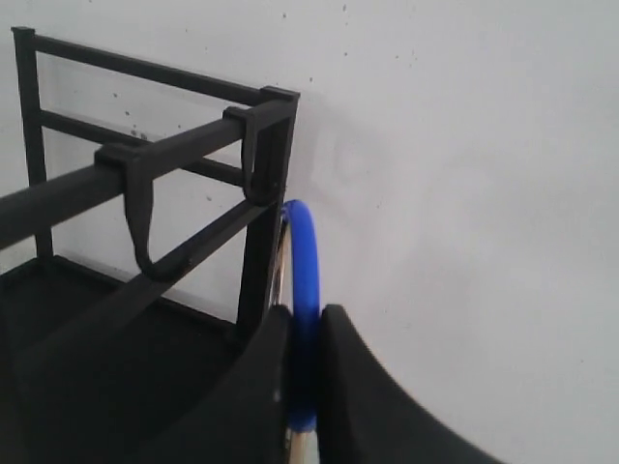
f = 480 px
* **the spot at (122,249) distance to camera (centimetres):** 42.9
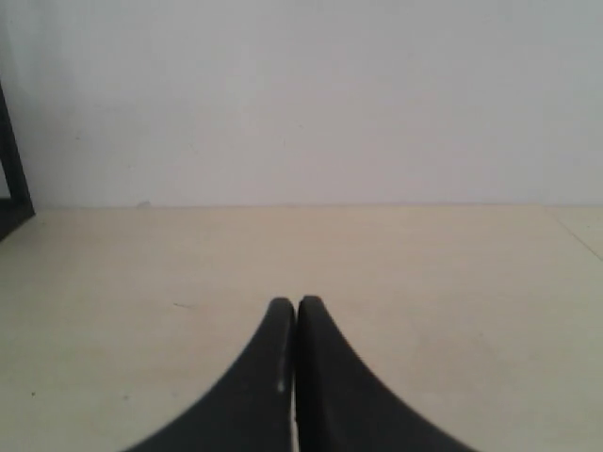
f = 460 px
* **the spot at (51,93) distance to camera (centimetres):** 61.7
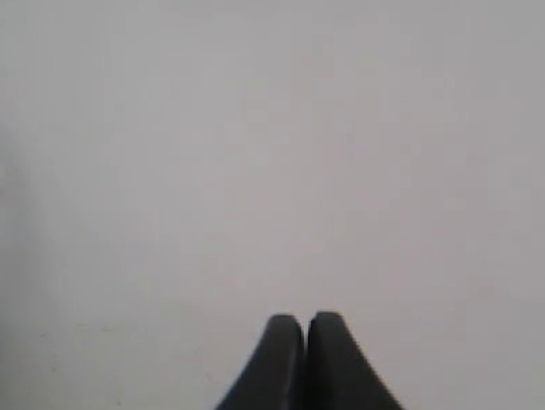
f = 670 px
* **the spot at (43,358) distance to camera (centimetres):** 72.0
